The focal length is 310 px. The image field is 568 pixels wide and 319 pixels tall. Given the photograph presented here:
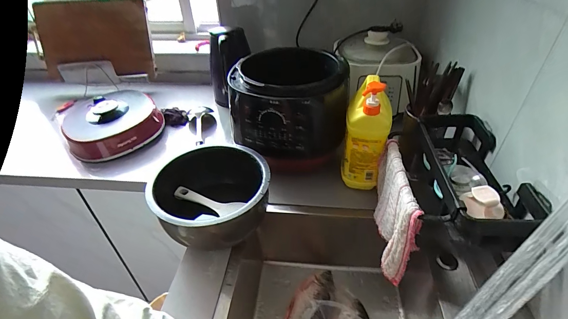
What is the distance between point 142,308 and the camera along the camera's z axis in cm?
32.1

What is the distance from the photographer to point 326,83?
26.27 inches

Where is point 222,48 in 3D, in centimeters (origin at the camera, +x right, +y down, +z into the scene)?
(-21.2, -37.9, 104.8)

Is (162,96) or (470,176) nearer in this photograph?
(470,176)

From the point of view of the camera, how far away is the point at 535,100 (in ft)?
1.621

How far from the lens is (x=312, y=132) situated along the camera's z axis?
673 millimetres

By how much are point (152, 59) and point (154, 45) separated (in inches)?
2.46

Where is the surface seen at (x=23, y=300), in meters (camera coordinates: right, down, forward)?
(-0.185, 0.100, 0.217)

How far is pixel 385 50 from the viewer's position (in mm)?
908

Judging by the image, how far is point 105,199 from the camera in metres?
0.929

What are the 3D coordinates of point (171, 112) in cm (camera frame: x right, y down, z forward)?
(-36.8, -15.4, 100.4)

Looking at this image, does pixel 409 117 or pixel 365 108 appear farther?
pixel 409 117

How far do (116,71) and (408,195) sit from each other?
112.4cm

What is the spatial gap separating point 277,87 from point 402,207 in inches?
13.28

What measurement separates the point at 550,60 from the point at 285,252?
0.649 m

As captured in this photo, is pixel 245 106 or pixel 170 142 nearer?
pixel 245 106

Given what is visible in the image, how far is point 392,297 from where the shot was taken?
73.2 cm

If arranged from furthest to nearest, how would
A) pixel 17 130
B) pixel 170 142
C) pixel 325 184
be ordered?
pixel 17 130
pixel 170 142
pixel 325 184

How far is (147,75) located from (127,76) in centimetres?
7.5

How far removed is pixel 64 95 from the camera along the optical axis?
1236mm

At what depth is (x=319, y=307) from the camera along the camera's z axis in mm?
681

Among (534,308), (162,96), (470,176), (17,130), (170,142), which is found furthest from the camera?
(17,130)

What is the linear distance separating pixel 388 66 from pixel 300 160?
0.396m
